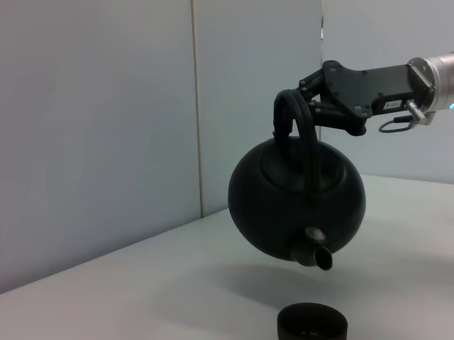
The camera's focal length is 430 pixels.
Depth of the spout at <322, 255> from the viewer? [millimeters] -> It's roughly 310 millimeters from the lens.
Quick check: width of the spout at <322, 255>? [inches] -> I'd say 0.5 inches.
